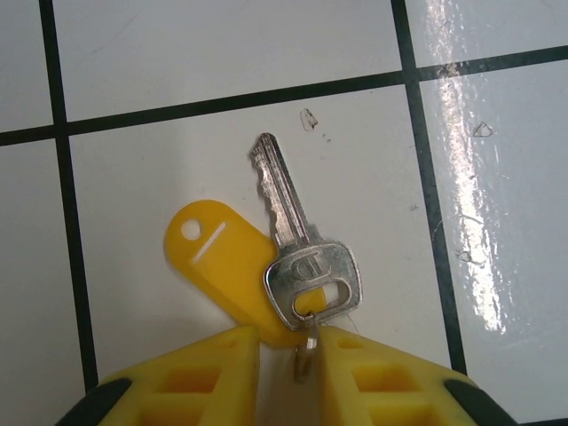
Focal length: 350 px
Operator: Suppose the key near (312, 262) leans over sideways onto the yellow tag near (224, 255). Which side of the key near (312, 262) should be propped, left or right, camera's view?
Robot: left
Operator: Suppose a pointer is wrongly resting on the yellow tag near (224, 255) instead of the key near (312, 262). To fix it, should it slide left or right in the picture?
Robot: right
